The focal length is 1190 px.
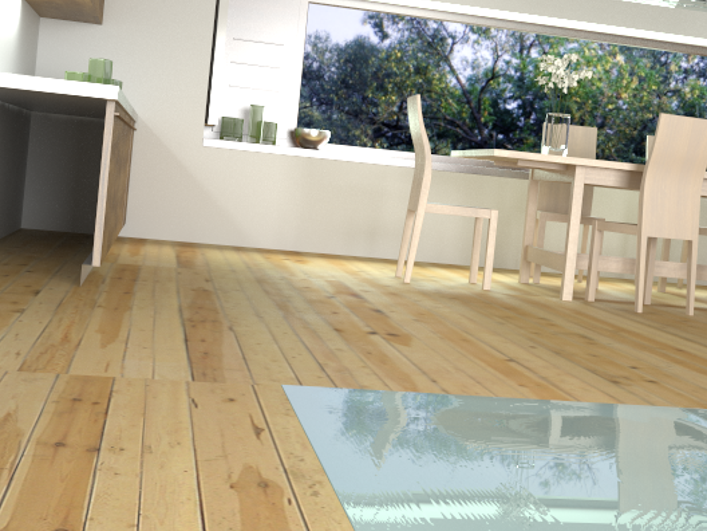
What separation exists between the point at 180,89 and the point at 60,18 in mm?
853

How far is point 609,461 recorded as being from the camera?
8.24ft

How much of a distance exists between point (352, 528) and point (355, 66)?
679 centimetres

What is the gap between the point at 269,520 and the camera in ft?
6.24

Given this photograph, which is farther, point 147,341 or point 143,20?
point 143,20

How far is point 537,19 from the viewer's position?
8.34 m

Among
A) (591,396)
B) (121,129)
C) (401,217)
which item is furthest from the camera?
(401,217)

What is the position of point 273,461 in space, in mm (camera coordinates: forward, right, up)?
(2279, -148, -370)

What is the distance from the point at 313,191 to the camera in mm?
8042

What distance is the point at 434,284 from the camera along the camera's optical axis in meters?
6.45

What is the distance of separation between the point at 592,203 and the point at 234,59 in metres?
2.71

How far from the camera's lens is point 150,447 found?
2.31 m

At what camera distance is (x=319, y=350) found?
372 cm

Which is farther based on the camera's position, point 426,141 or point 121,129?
point 426,141

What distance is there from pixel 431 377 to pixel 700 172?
3176 mm

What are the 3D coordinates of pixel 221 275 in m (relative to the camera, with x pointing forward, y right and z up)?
(5.86, -0.64, -0.05)

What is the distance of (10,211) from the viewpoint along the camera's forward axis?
7119 mm

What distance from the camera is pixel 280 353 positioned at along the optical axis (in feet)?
11.8

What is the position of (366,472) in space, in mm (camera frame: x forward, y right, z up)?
(2252, 25, -388)

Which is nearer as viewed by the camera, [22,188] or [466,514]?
[466,514]

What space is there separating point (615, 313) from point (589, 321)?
54 centimetres

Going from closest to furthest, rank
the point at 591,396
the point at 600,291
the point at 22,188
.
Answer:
the point at 591,396 → the point at 600,291 → the point at 22,188

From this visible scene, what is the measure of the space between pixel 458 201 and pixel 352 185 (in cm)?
75
